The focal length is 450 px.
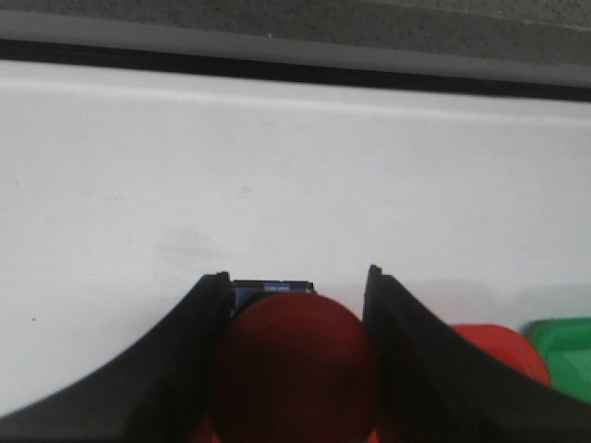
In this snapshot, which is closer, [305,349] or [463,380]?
[463,380]

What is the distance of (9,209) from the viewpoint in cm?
26.5

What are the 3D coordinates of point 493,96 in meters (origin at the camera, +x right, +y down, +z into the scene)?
(0.164, -0.087, 0.378)

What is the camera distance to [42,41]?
291 mm

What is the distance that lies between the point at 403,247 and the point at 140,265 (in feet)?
0.572

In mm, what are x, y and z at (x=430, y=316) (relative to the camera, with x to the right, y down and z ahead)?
(28, 24, 94)

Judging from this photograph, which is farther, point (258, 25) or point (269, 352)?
point (258, 25)

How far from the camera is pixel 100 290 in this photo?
0.264 metres

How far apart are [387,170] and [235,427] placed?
264 mm

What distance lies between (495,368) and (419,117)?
303mm

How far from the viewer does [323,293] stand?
296 millimetres

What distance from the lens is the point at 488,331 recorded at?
0.917 ft

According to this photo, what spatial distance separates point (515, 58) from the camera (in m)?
0.316

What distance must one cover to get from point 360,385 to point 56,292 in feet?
0.724

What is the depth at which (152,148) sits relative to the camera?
297mm

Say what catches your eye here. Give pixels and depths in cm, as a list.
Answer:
- red button (295, 368): 9.4 cm

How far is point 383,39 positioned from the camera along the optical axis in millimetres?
287
